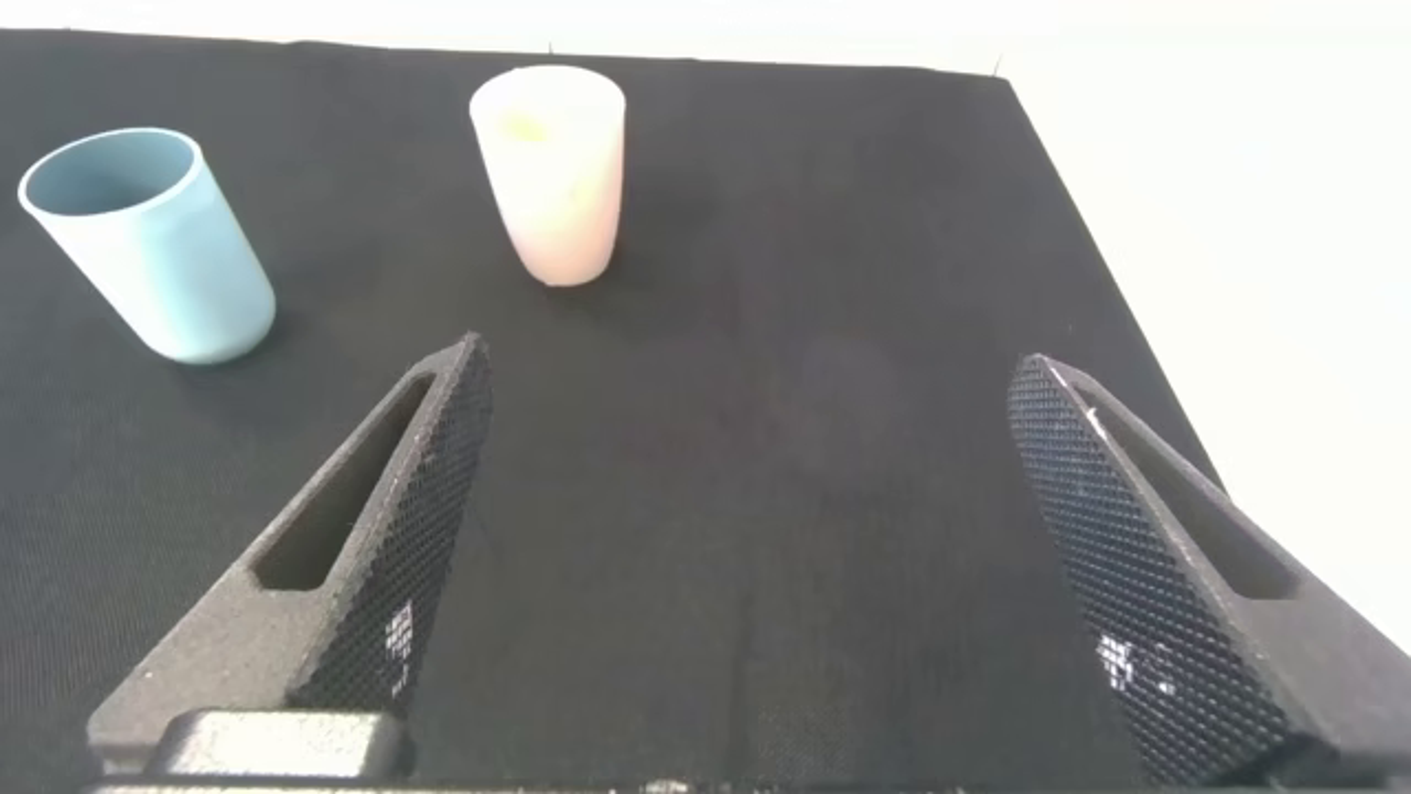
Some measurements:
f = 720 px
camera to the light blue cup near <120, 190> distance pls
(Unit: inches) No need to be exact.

14 in, roughly.

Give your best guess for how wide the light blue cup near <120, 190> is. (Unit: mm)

73 mm wide.

